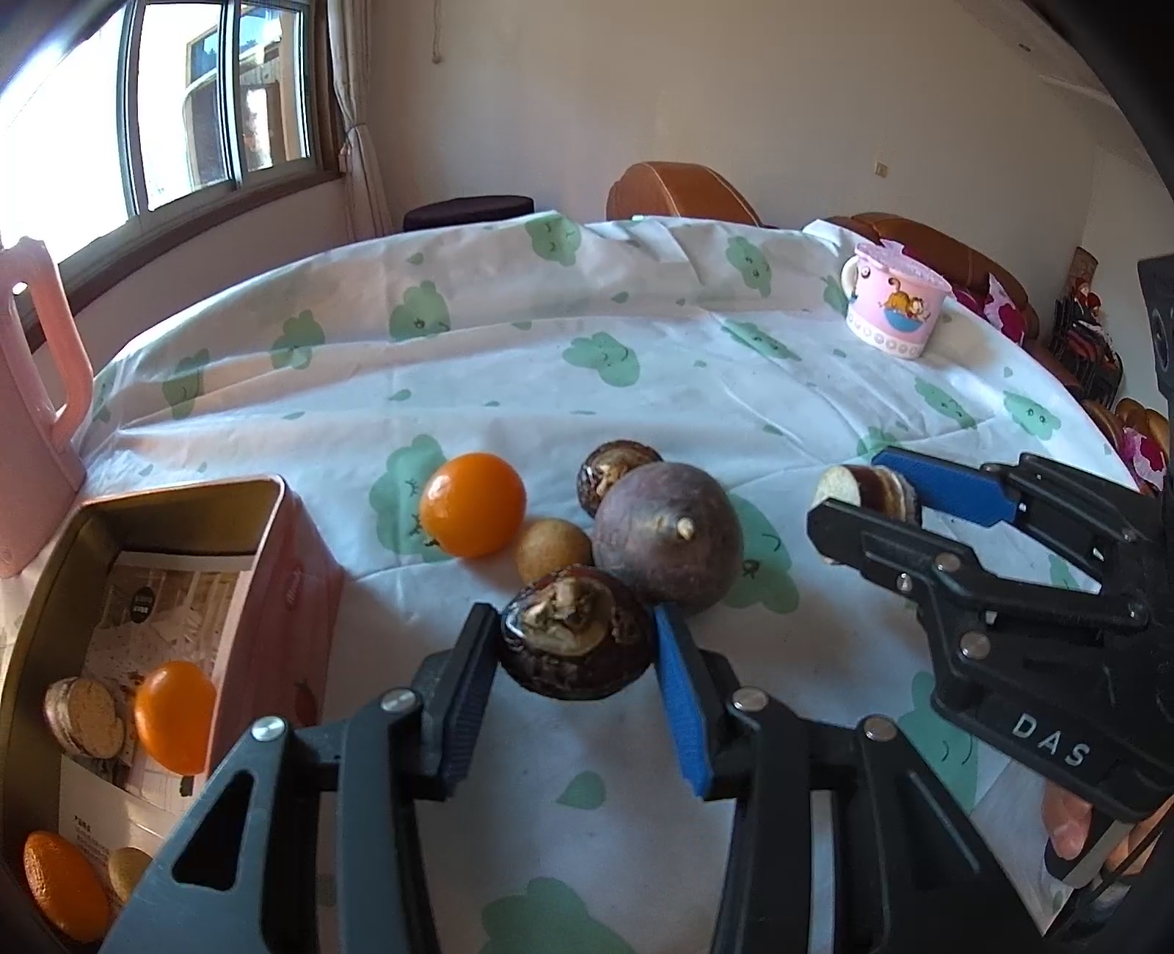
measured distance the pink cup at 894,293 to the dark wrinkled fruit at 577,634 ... 38 cm.
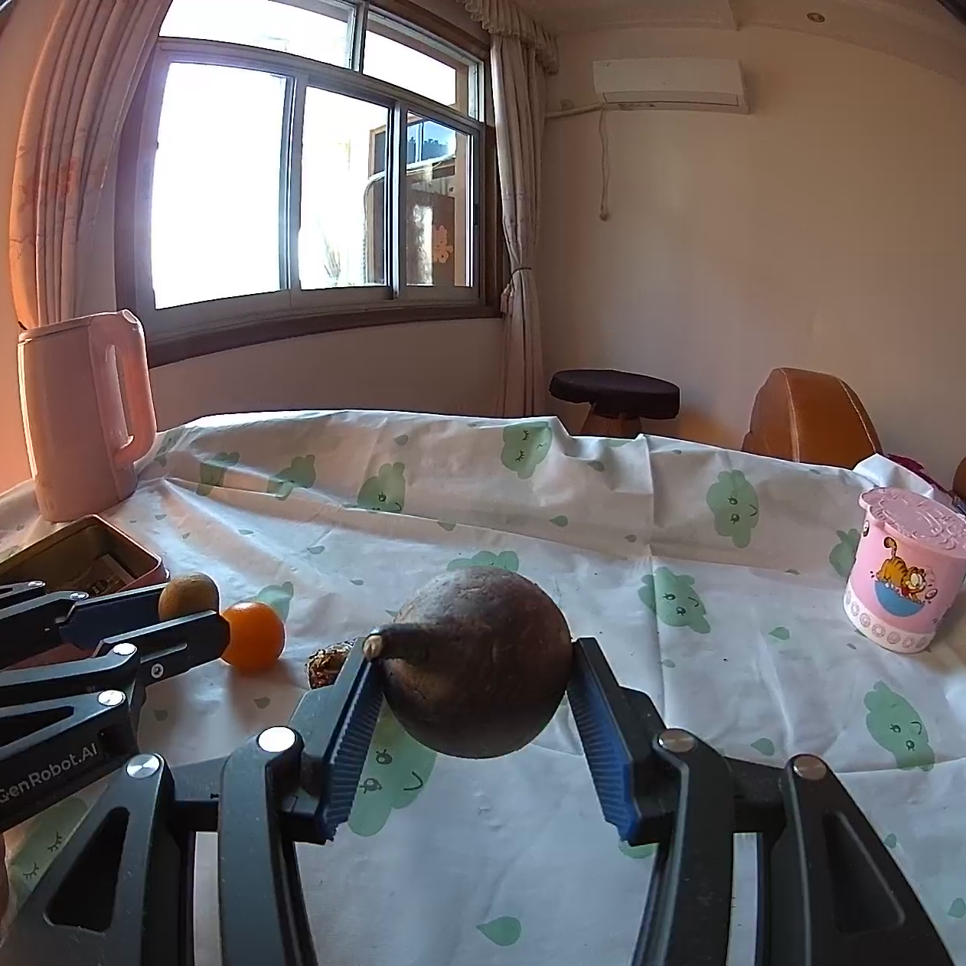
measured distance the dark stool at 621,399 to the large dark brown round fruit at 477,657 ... 192 cm.
